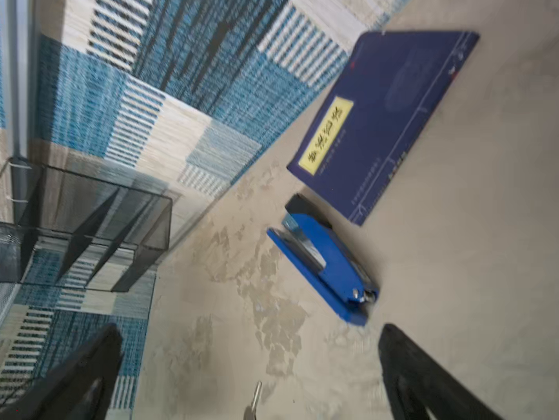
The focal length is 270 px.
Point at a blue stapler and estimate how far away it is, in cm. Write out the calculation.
Pixel: (310, 244)
Edges: (286, 214), (368, 307)
Size in pixels = √((368 − 286)² + (307 − 214)²) = 124 px
Real size ≈ 13.3 cm
Distance = focal length × real size / size in pixels = 270 × 13.3 / 124 = 29.0 cm
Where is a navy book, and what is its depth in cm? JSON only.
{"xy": [401, 69], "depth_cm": 27.3}
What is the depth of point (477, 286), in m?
0.179
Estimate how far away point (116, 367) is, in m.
0.092
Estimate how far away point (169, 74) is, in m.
0.414
